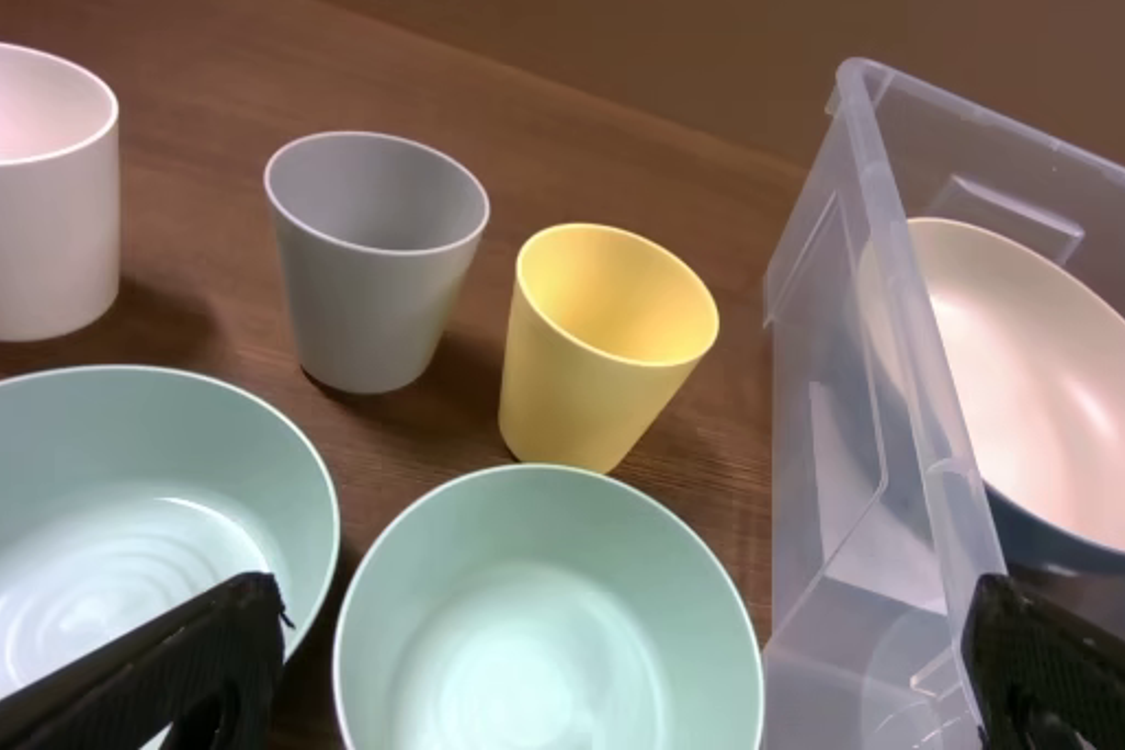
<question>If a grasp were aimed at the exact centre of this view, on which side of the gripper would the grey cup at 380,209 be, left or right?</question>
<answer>Left.</answer>
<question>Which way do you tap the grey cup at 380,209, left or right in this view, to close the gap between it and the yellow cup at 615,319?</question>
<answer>Right.</answer>
